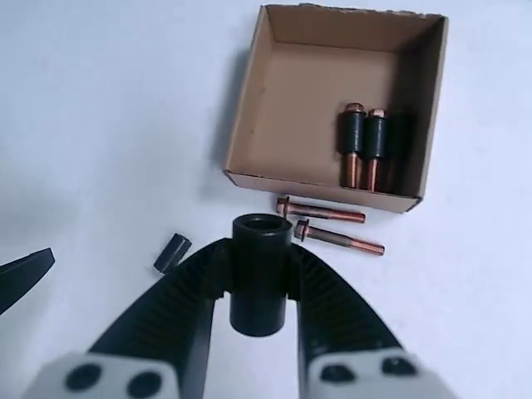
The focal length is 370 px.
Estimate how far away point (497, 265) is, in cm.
29.0
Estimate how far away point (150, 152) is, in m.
0.360
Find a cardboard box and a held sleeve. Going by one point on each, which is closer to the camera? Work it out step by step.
Cardboard box: at (299, 109), depth: about 33.7 cm
Held sleeve: at (259, 273), depth: about 12.7 cm
Depths: 12.7 < 33.7
Answer: held sleeve
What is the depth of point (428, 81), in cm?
30.0
